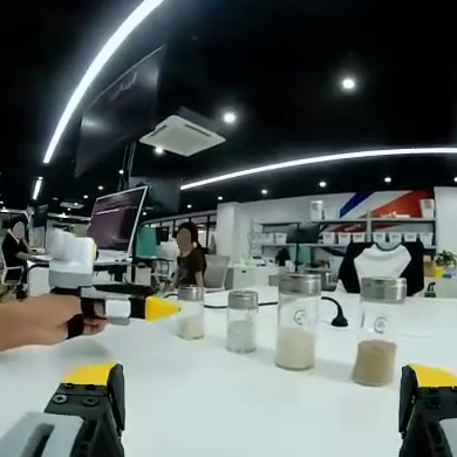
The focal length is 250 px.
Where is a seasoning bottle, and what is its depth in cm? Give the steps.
Position in the image: (297, 290)
Edge pixels: (278, 321), (317, 322)
Size in the image = √((317 - 278)² + (322 - 321)²) = 39 px
Physical size ≈ 4.8 cm
Depth = focal length · physical size / size in the image = 250 · 4.8 / 39 = 30.8 cm
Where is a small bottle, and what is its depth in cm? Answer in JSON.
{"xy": [243, 301], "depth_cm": 34.8}
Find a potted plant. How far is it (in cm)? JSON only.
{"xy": [445, 260], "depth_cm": 237.9}
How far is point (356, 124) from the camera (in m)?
3.12
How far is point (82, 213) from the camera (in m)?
4.90
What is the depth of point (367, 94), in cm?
238.9
